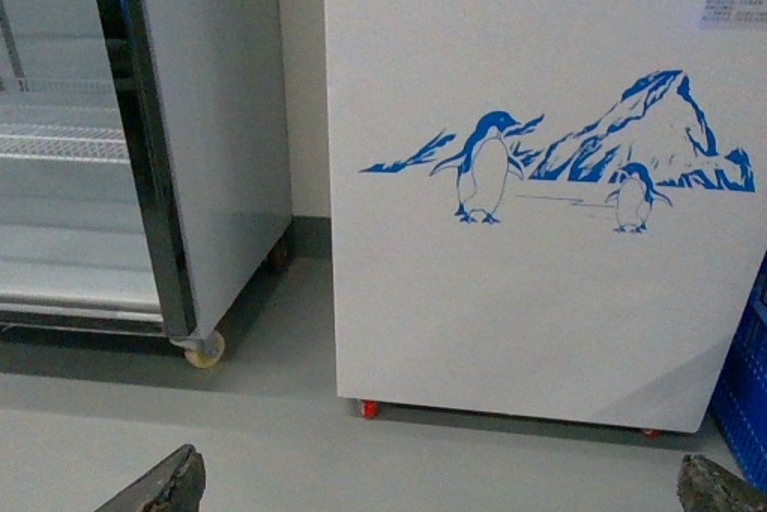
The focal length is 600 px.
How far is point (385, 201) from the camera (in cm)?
72.9
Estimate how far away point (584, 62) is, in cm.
61.6
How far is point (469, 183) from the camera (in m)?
0.70
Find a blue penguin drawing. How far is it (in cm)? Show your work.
Position in the image: (635, 195)
Endpoints: (613, 174), (646, 219)
Size in pixels = sqrt((646 - 613)**2 + (219 - 174)**2) = 56 px
True size ~ 6.7 cm
Depth = focal length * true size / size in pixels = 600 * 6.7 / 56 = 71.8 cm
